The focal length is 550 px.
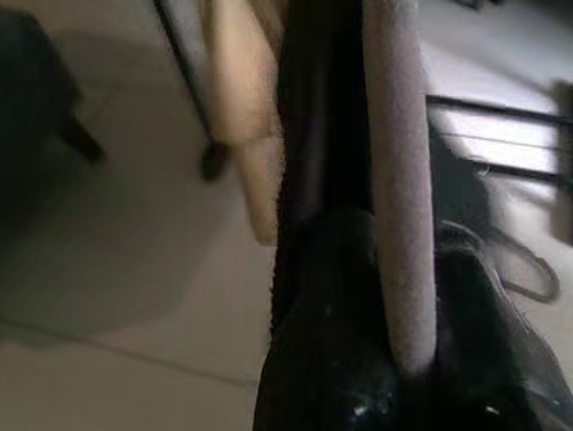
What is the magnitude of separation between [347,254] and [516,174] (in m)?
0.953

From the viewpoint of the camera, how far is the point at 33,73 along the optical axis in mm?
903

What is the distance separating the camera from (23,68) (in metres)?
0.891

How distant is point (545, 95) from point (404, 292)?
1120 millimetres

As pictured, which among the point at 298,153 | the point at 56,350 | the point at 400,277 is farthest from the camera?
the point at 56,350

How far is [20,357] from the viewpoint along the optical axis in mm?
911

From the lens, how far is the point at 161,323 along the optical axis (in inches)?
35.45

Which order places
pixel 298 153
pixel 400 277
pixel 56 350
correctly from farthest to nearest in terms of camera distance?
pixel 56 350 > pixel 298 153 > pixel 400 277

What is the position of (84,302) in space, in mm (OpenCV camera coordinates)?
(-326, 141, 936)

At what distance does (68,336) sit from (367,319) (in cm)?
93.7

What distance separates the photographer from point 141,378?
865 millimetres

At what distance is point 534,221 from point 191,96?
607mm

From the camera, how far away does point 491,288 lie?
0.211ft

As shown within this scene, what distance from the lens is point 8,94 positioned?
885mm

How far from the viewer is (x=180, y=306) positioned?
0.908 meters

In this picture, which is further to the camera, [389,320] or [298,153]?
[298,153]

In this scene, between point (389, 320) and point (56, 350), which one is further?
point (56, 350)

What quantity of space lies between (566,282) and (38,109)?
895 millimetres

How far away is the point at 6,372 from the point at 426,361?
98.0 cm

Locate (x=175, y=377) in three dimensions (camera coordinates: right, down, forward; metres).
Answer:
(-0.165, 0.242, 0.857)

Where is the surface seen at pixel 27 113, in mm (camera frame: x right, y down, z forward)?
(-415, -166, 913)

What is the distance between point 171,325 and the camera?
89.6 cm
